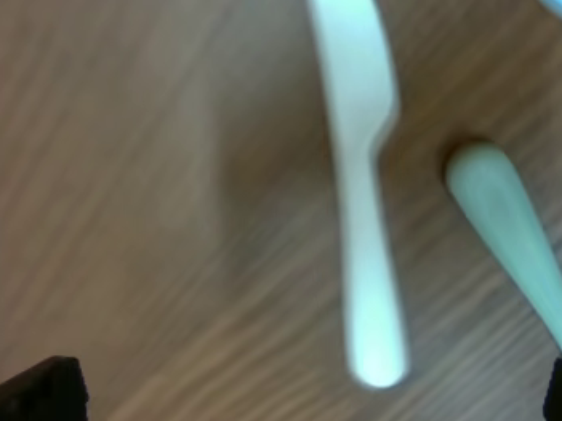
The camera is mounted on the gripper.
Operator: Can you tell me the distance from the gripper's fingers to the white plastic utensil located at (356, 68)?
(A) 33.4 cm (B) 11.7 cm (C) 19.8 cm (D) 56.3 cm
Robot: B
